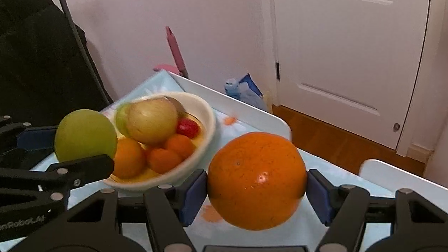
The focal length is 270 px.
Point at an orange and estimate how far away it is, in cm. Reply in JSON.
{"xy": [257, 174], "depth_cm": 12.0}
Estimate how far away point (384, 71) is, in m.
1.08
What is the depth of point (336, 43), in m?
1.18
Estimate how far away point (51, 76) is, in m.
0.52
